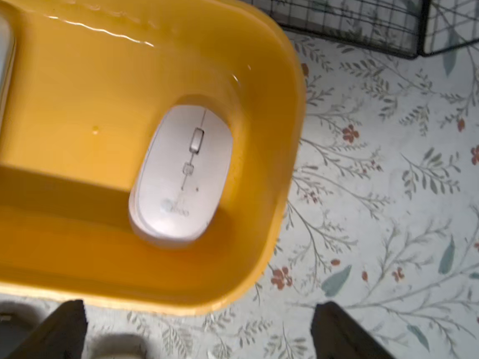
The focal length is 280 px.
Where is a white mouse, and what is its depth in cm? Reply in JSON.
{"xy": [176, 193], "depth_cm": 19.6}
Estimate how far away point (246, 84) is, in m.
0.21
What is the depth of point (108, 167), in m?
0.21
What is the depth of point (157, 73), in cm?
21.2
